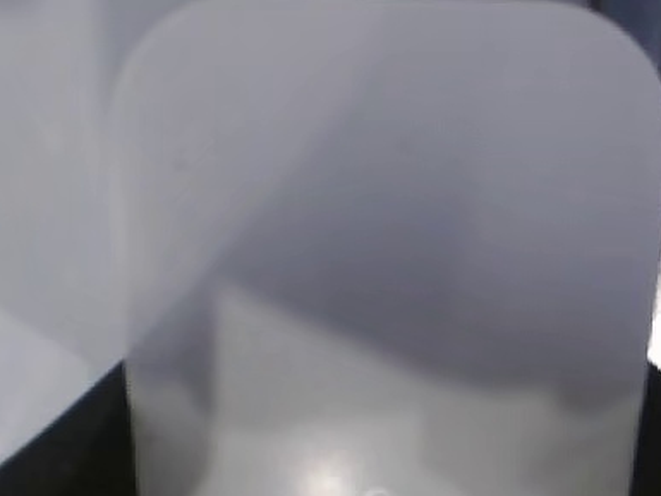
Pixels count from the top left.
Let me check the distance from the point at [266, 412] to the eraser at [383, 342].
1.6 cm
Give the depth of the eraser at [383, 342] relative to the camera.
9.5 cm
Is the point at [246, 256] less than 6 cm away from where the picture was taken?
no
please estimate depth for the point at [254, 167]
9.0 cm
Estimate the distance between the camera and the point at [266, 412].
9.9 cm
